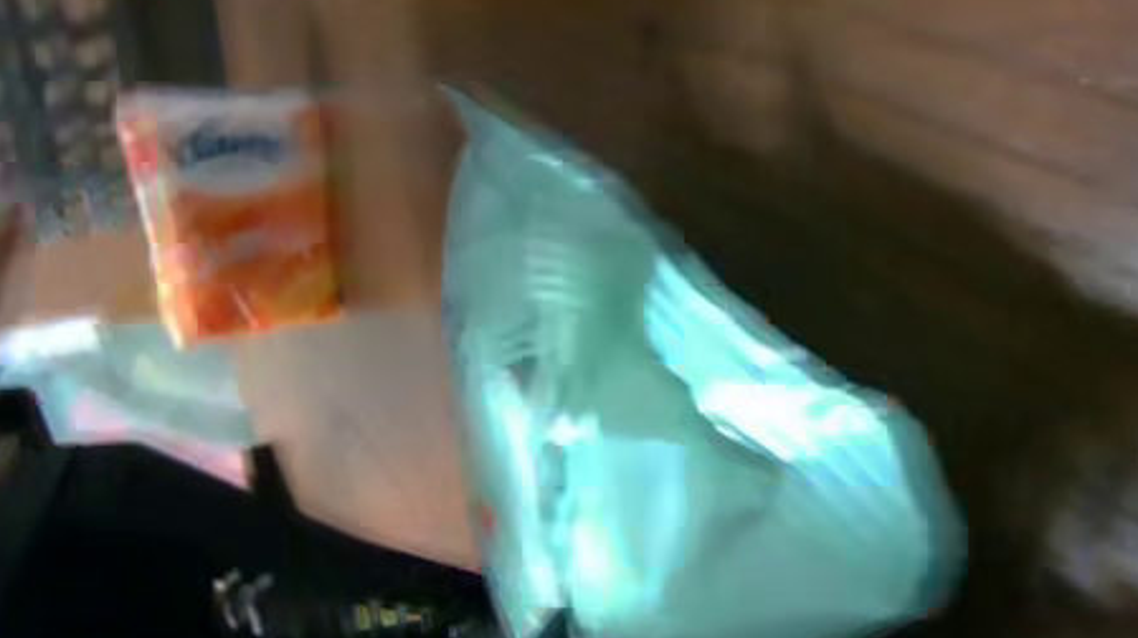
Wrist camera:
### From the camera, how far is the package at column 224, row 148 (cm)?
23.3

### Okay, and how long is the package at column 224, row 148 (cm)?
7.3

